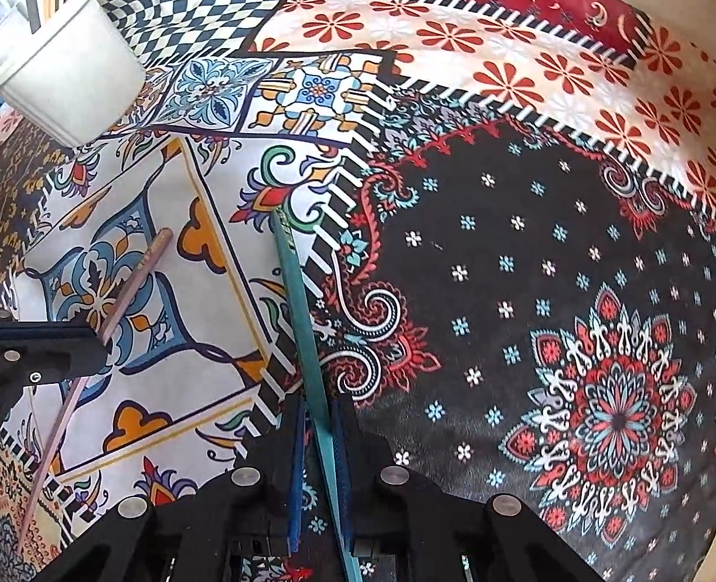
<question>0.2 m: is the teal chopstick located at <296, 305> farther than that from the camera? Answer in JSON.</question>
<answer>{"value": false}</answer>
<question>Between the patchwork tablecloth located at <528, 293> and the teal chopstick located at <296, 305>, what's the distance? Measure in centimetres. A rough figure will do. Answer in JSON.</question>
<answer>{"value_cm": 9}</answer>
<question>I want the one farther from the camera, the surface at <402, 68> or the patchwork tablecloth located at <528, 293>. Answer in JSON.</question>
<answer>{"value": "surface at <402, 68>"}</answer>
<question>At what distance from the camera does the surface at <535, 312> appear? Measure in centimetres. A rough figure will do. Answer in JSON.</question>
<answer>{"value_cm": 13}</answer>
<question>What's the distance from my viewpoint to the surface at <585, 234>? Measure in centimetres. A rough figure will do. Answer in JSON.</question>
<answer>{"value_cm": 14}</answer>
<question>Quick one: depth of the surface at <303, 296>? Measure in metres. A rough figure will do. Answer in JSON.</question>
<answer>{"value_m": 0.13}</answer>
